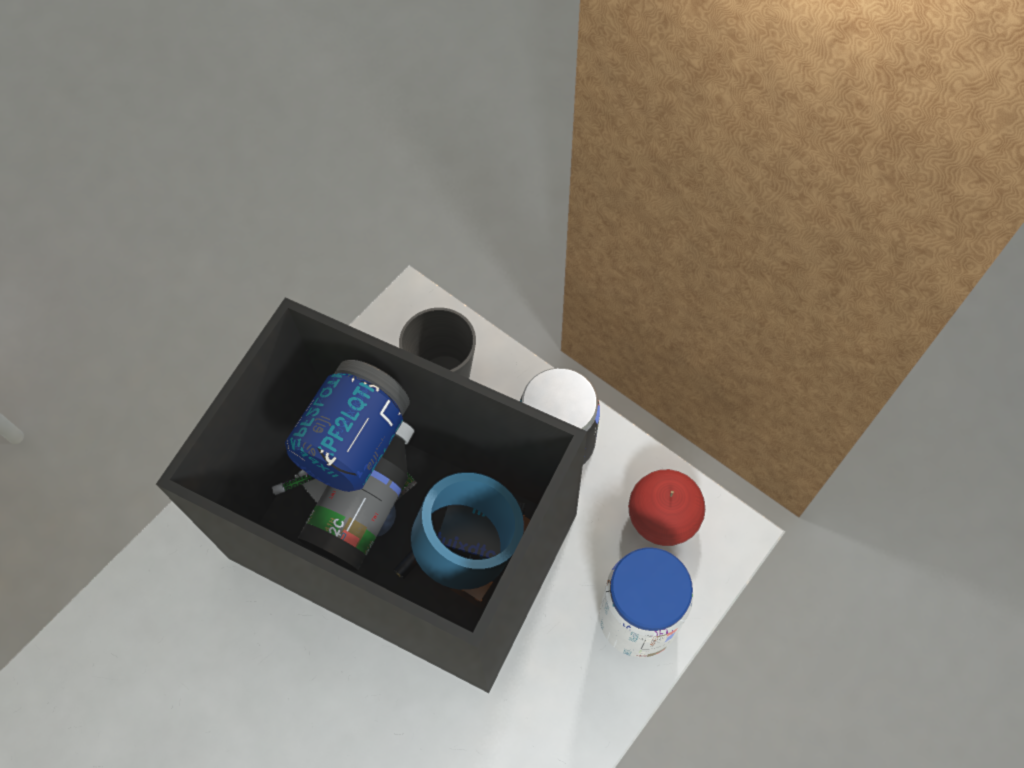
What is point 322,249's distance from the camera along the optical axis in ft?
6.699

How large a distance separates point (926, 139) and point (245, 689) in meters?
0.851

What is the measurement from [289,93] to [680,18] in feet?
4.509

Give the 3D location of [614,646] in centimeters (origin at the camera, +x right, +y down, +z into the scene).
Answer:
(9.9, 25.4, 95.9)

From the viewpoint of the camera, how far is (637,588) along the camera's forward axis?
2.854ft

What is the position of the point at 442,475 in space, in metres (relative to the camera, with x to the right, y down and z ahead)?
(-0.074, 0.097, 1.048)

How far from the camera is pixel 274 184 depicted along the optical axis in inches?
83.36

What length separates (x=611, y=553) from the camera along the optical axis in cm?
101.0

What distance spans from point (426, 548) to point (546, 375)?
23.1 centimetres

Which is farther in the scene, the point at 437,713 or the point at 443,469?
the point at 443,469

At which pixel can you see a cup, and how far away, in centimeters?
(441, 339), 108.4 centimeters

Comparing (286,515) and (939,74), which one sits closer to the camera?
(939,74)

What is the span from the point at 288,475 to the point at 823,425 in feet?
2.715

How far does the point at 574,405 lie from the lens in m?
0.975

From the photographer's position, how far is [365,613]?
883 mm

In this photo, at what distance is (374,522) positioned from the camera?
0.896 metres

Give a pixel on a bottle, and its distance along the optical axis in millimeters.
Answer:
[358,510], 886 millimeters

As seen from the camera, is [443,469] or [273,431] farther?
[443,469]

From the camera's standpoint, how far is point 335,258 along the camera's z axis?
203.1 cm
